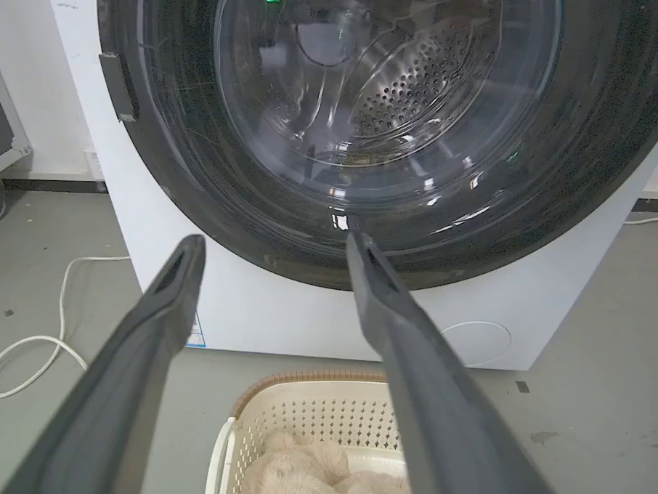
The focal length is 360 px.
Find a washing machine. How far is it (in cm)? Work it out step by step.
Pixel: (432, 110)
Endpoints: (102, 170), (651, 170)
Apparent size = 651 − 102 = 549 px
Actual size ≈ 59.0 cm
Depth = focal length × actual size ÷ apparent size = 360 × 59.0 ÷ 549 = 38.7 cm
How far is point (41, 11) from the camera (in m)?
0.837
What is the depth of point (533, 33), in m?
0.309
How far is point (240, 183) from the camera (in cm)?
38.5
